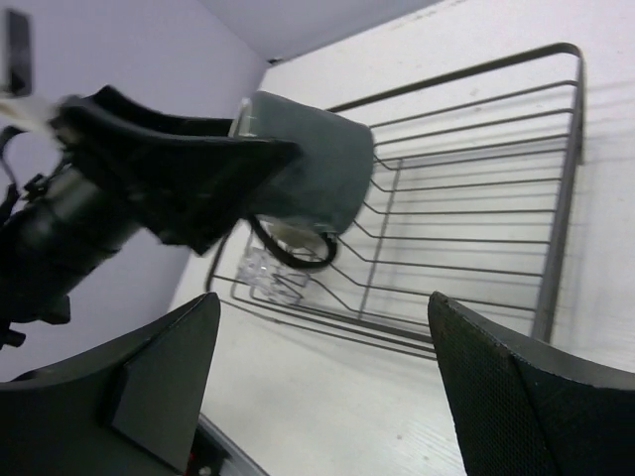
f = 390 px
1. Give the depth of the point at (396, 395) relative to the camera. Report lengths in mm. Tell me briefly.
The camera is 397mm from the point at (396, 395).
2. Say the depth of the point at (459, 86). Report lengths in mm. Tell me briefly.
Depth: 488mm.
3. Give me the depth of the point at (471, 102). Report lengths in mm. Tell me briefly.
The camera is 464mm from the point at (471, 102).
